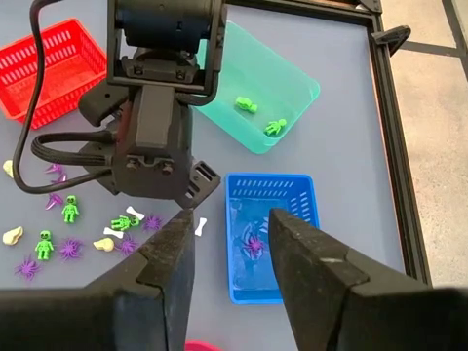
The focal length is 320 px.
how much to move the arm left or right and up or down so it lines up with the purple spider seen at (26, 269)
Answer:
Pointing the fingers straight at the purple spider seen at (26, 269) calls for a shift of 8.5 inches left and 7.2 inches down.
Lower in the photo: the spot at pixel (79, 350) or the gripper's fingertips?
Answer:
The spot at pixel (79, 350) is lower in the photo.
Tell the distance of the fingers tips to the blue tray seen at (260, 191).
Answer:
From the fingertips, the distance to the blue tray seen at (260, 191) comes to 12.9 inches.
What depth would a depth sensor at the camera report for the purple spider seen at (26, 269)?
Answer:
Relative to the camera, the purple spider seen at (26, 269) sits at a depth of 14.8 inches.
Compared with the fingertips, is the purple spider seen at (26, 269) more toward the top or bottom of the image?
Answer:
The purple spider seen at (26, 269) is nearer the bottom of the image than the fingertips.
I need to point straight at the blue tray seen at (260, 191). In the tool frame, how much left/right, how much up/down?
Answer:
In the end effector's frame, pointing the fingers straight at the blue tray seen at (260, 191) calls for a shift of 2.8 inches right and 4.6 inches down.
